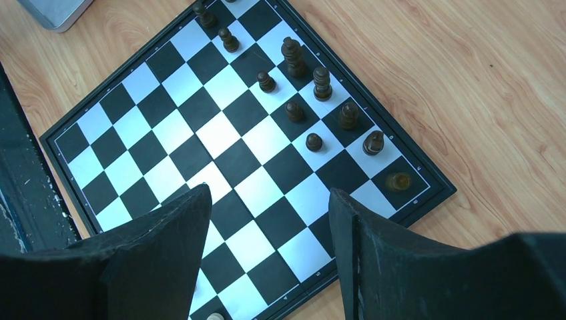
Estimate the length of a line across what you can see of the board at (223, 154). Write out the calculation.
Real span ≈ 31.4 cm
Endpoints: (134, 54), (334, 279)
Apparent span = sqrt((334 - 134)^2 + (279 - 54)^2) = 301 px
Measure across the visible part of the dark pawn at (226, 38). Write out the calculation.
Real span ≈ 2.5 cm
Endpoints: (219, 31), (236, 49)
Apparent span = sqrt((236 - 219)^2 + (49 - 31)^2) = 25 px
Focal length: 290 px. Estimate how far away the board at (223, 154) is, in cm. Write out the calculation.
Depth = focal length * real span / apparent span = 290 * 31.4 / 301 = 30.3 cm
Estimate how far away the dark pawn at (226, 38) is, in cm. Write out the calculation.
Depth = focal length * real span / apparent span = 290 * 2.5 / 25 = 29.0 cm
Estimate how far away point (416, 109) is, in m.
0.28
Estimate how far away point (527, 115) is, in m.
0.26
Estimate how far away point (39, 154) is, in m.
0.36
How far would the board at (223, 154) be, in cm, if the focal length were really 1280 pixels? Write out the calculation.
Depth = focal length * real span / apparent span = 1280 * 31.4 / 301 = 133.5 cm
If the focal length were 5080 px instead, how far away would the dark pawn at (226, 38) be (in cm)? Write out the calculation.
Depth = focal length * real span / apparent span = 5080 * 2.5 / 25 = 508.0 cm
